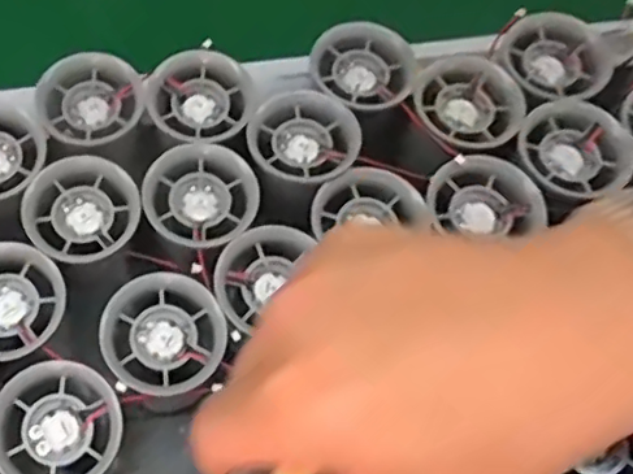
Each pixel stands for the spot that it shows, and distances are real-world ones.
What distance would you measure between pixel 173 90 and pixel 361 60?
106 millimetres

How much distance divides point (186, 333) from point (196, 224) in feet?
0.185

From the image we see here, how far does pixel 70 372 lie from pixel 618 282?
0.713 ft

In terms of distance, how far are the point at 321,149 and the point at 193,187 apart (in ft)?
0.233

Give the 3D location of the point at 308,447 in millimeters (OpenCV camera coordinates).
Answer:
(-3, 57, 203)

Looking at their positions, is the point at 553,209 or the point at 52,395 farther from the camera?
the point at 553,209

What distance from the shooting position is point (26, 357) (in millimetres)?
317

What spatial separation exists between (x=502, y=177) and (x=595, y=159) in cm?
5.3

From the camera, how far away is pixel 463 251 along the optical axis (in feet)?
0.764

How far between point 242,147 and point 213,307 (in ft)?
0.280

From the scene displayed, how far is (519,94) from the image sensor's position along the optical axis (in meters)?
0.417

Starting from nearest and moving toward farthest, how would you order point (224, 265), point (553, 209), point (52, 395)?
point (52, 395)
point (224, 265)
point (553, 209)

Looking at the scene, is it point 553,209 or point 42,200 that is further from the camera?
point 553,209

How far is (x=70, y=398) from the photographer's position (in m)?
0.317

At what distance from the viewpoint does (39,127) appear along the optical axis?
364mm

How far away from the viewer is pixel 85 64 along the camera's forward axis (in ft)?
1.230

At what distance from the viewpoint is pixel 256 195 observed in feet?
1.218

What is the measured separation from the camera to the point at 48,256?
1.098 ft

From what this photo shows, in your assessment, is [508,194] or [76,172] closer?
[76,172]

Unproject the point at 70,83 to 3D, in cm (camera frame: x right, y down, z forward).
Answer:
(-12.9, -8.1, 37.9)

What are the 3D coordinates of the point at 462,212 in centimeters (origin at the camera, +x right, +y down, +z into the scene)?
(7.2, -1.3, 39.9)

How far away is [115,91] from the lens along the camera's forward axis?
38.5 cm

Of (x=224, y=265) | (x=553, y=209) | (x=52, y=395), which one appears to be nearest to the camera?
(x=52, y=395)
